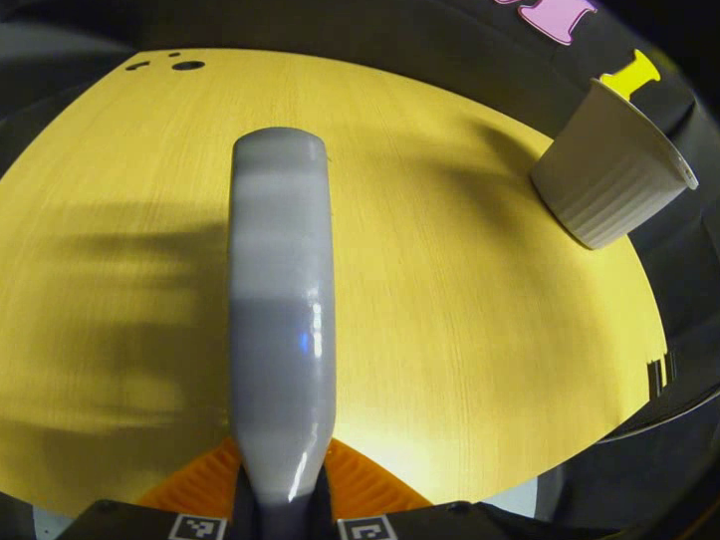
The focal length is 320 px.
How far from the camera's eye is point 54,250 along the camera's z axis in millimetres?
131

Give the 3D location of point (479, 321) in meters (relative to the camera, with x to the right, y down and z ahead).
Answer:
(0.086, 0.038, 0.212)

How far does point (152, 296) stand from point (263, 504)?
0.432 feet

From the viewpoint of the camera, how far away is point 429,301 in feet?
0.672

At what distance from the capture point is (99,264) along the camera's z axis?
0.140 meters

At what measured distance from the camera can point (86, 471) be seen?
0.262 ft

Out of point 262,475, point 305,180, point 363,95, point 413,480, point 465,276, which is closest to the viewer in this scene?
point 262,475

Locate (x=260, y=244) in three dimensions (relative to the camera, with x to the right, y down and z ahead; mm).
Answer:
(-29, -9, 91)

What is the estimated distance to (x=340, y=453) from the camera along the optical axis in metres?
0.097

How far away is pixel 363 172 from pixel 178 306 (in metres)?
0.186

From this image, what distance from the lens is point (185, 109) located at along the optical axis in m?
0.242

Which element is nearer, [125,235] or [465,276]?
[125,235]

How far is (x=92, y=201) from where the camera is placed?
0.159 metres

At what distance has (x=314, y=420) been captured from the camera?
82 mm

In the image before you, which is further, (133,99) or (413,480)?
(133,99)

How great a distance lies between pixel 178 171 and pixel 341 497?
9.40 inches

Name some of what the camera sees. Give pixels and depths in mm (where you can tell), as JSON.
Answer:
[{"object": "white ribbed garbage bin", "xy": [607, 184]}, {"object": "grey small broom", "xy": [281, 298], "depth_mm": 88}, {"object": "yellow wooden desktop", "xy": [445, 328], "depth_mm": 198}]

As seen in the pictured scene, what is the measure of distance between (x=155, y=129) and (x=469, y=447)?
0.367 m
